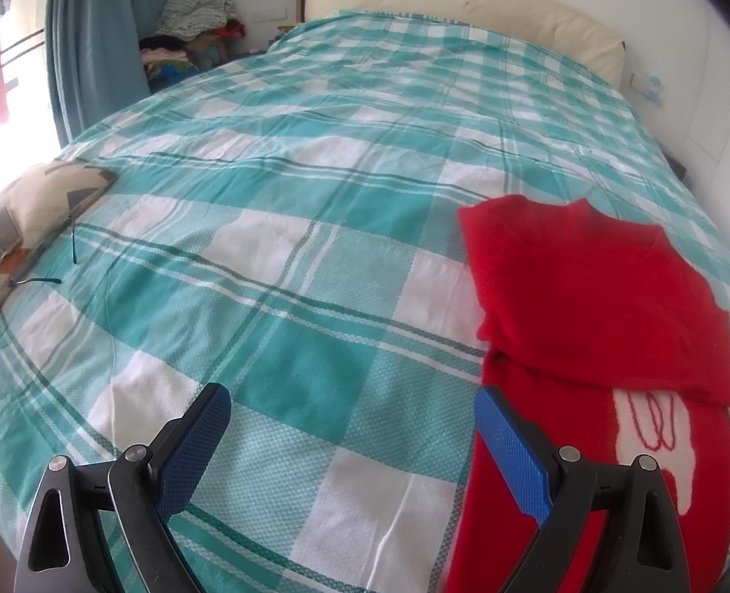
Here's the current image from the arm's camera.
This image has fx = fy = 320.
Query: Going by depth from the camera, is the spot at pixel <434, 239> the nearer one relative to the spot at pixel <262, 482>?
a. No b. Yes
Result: a. No
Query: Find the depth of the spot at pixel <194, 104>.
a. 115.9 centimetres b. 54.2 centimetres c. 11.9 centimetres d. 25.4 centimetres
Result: b. 54.2 centimetres
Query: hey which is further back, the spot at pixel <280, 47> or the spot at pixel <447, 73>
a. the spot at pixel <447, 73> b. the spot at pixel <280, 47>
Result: b. the spot at pixel <280, 47>
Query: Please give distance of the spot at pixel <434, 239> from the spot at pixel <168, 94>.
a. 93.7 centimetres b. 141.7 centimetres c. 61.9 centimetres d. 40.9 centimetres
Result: a. 93.7 centimetres
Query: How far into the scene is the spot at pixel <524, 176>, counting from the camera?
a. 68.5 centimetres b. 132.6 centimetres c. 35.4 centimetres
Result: c. 35.4 centimetres
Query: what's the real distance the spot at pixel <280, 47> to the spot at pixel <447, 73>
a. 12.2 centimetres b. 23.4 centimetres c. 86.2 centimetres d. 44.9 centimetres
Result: c. 86.2 centimetres
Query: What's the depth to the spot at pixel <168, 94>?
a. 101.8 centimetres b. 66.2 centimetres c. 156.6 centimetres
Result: b. 66.2 centimetres
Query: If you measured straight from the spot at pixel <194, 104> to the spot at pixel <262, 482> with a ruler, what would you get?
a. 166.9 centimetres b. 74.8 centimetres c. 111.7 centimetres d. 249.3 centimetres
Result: b. 74.8 centimetres
